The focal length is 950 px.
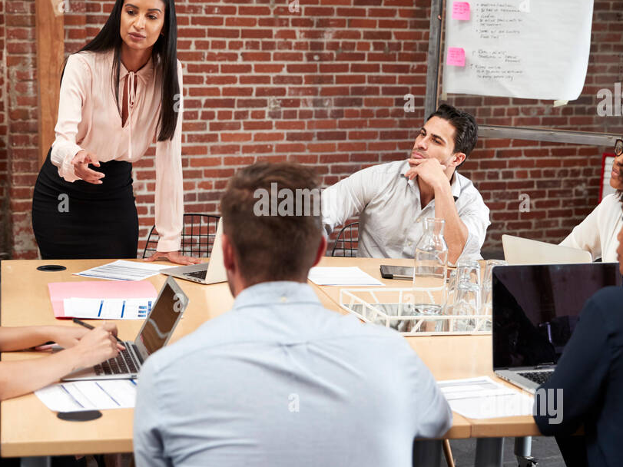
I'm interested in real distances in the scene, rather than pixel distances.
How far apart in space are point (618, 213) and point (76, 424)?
7.32 feet

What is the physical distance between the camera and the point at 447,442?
3.36m

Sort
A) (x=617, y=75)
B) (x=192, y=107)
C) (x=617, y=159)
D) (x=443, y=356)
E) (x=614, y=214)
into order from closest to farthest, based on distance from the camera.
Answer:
(x=443, y=356) → (x=617, y=159) → (x=614, y=214) → (x=617, y=75) → (x=192, y=107)

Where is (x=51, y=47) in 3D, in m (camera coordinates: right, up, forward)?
(-1.51, 1.08, 5.47)

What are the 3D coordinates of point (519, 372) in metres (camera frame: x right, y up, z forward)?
(0.49, -0.33, 2.24)

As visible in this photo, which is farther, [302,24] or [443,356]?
[302,24]

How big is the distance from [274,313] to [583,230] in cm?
228

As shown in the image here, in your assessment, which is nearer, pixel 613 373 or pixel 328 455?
pixel 328 455

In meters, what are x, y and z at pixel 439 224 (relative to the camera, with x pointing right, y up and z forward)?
(0.41, 0.03, 3.06)

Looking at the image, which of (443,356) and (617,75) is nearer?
(443,356)

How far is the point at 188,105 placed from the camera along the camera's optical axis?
6.08 meters

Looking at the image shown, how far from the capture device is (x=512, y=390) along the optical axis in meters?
2.13

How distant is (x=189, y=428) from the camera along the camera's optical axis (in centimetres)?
140

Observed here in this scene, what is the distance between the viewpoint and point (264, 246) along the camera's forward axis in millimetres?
1516

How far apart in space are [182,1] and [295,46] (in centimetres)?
79

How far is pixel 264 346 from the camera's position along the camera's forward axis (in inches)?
55.7

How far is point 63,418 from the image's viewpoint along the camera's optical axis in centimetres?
187

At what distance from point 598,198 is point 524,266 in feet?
17.0

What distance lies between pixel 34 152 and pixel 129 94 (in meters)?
2.25

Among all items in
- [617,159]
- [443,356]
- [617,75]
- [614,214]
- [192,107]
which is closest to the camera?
[443,356]

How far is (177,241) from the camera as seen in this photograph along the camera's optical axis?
350 centimetres

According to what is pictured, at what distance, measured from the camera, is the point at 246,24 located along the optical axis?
6.08 metres

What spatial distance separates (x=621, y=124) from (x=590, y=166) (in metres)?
2.27
